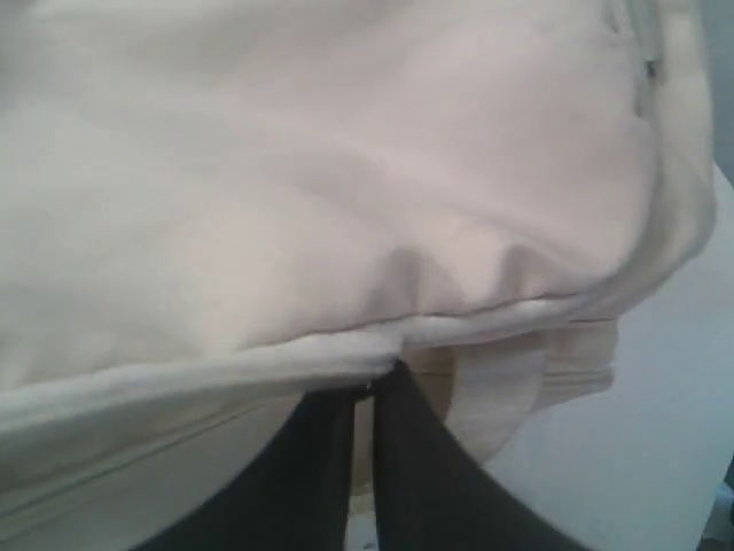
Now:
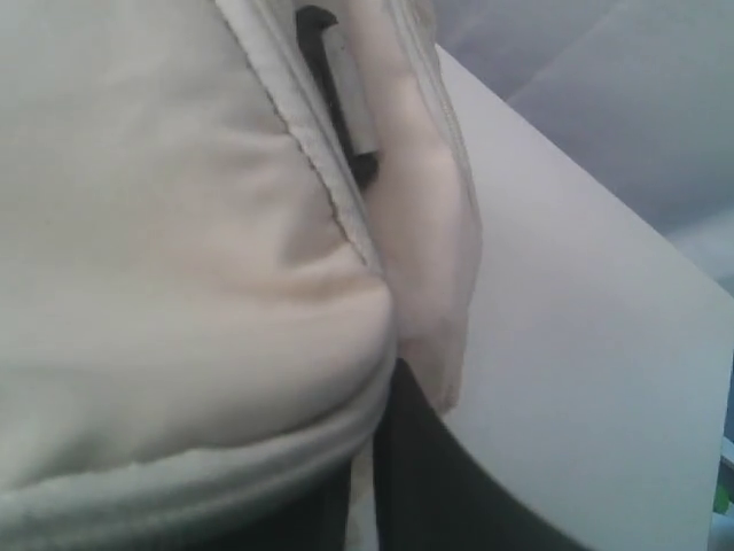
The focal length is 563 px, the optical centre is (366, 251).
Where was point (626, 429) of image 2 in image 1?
[696, 374]
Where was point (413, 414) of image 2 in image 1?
on the gripper
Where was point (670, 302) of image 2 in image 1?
out of view
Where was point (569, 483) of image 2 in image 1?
[643, 404]
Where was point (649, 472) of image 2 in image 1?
[706, 412]
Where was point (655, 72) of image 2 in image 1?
out of view
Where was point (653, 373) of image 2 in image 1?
[727, 335]
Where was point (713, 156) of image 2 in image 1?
out of view
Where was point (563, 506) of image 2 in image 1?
[635, 419]
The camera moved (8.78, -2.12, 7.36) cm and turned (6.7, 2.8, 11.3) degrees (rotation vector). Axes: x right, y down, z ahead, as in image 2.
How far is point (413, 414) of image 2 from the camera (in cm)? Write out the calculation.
Same point in image 1: it moves with the camera, so can't triangulate
Estimated depth ≈ 9.2 cm
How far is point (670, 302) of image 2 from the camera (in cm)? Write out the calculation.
Same point in image 1: out of view, so can't triangulate
Estimated depth ≈ 46.3 cm
